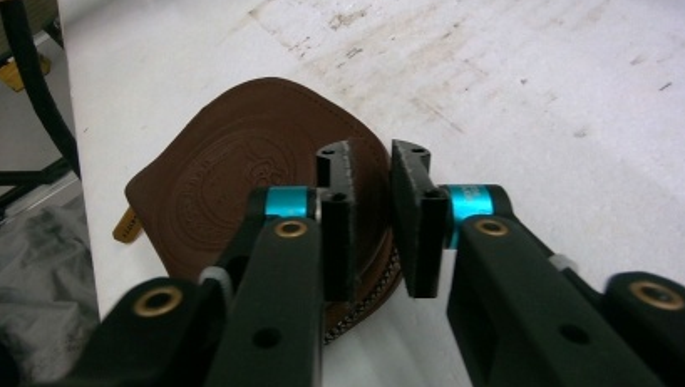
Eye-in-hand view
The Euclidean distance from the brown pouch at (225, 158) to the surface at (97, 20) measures 29.2 centimetres.
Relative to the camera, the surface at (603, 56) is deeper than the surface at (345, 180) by 5.3 centimetres.
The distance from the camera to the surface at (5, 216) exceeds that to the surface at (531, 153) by 140.8 centimetres.
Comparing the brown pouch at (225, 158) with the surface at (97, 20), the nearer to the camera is the brown pouch at (225, 158).
